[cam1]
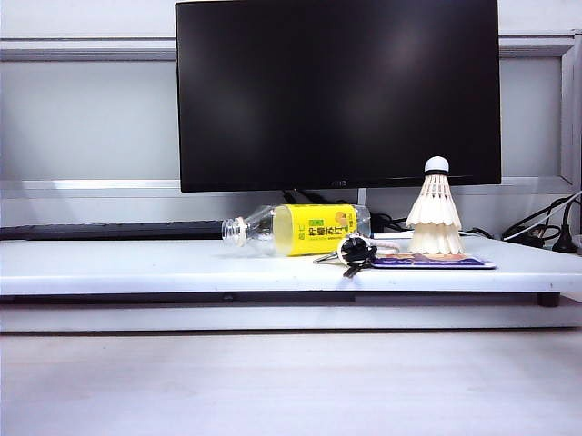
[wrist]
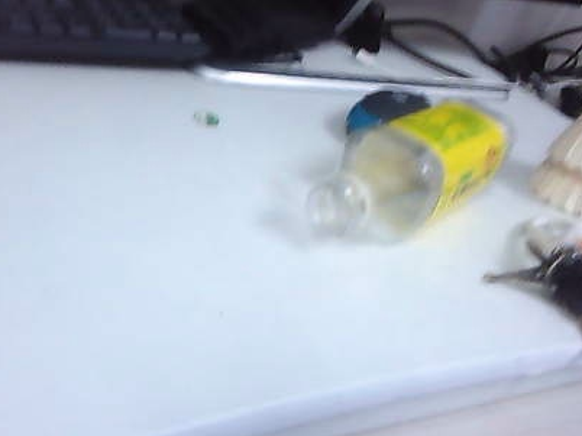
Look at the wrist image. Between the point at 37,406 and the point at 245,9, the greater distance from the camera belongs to the point at 245,9.
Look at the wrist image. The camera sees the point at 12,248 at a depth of 29.4 centimetres.
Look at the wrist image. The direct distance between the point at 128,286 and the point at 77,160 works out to 10.8 centimetres.
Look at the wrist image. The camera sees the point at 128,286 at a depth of 29.3 centimetres.
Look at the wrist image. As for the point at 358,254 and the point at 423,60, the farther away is the point at 423,60.
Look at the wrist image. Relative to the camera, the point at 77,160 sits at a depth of 36.7 centimetres.
